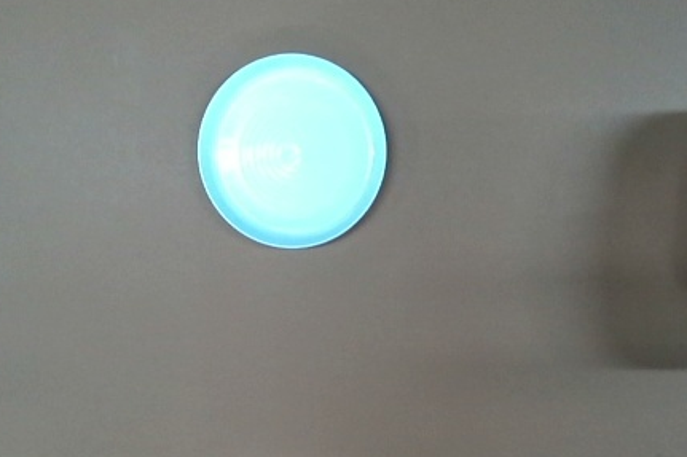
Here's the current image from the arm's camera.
Could you tell me whether the blue plate at pixel column 292, row 136 would fit into a gap 8 centimetres wide? Write 1 for yes and 0 for no. Answer: 0
what is distance of the blue plate at pixel column 292, row 136 to the camera
A rough figure will do. Answer: 61 centimetres
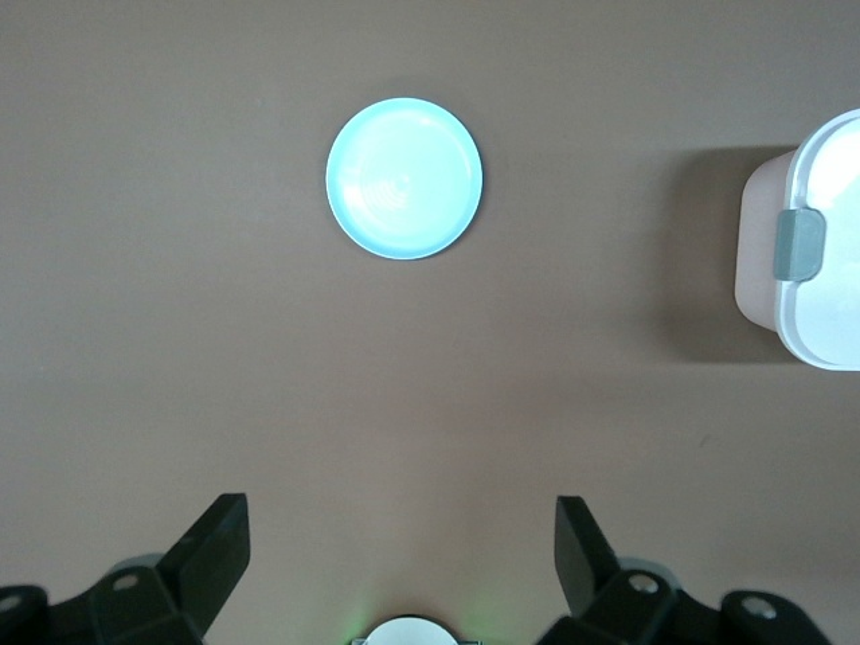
what is distance of the blue plate to the camera
A rough figure will do. Answer: 62 centimetres
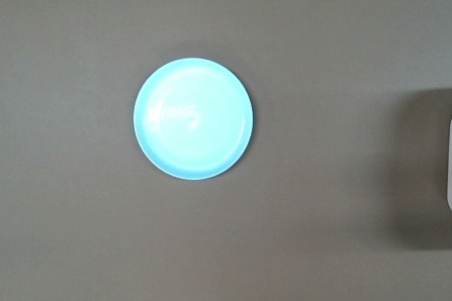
what is distance of the blue plate to the camera
A rough figure will do. Answer: 62 centimetres
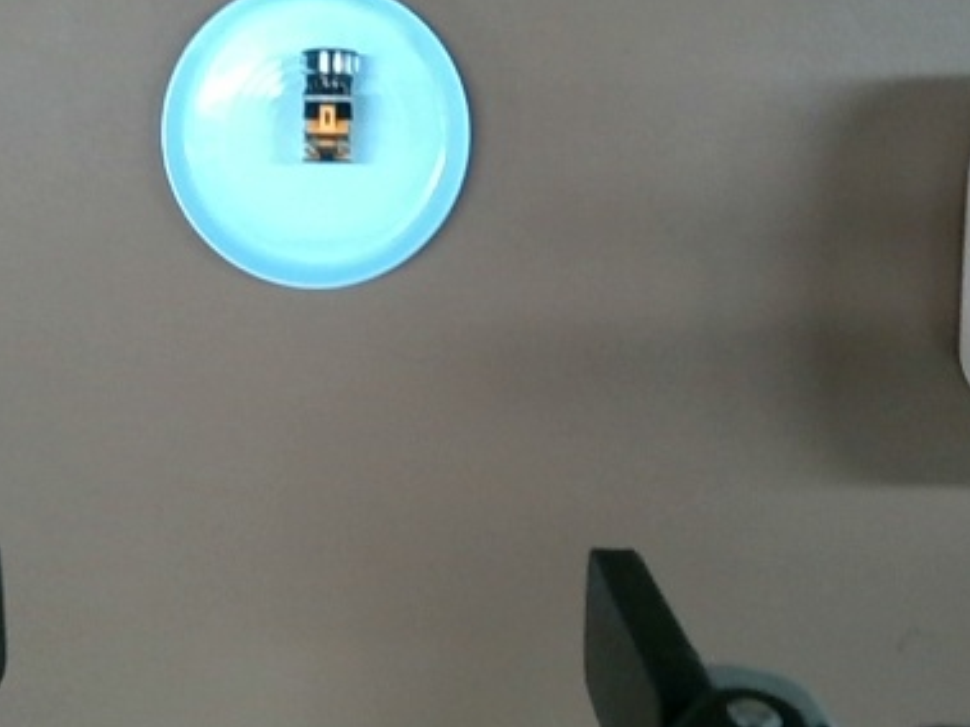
what is distance of the blue plate to the camera
A rough figure will do. Answer: 61 centimetres
